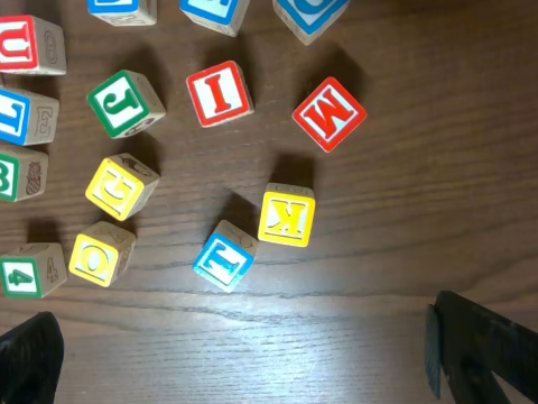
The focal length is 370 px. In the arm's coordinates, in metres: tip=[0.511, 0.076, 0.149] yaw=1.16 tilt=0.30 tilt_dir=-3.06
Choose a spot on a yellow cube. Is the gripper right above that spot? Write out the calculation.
Yellow cube: pixel (289, 202)
Where the gripper would land: (265, 224)
Error right in the image ≈ 0.014 m
Error up in the image ≈ 0.014 m
Image right, in the arm's axes = (cos(yaw), sin(yaw)) = (cos(1.16), sin(1.16)) = (0.399, 0.917)
Image up, in the arm's axes = (-sin(yaw), cos(yaw)) = (-0.917, 0.399)
Move = error right × image right + error up × image up = 0.014 × (0.399, 0.917) + 0.014 × (-0.917, 0.399) = (-0.007, 0.018) m
New position = tip + move = (0.511, 0.076) + (-0.007, 0.018) = (0.504, 0.094) m
Length of the move = √((-0.007)² + 0.018²) = 0.019 m
Lined up (within 0.02 m)? 0.019 < 0.02, so yes
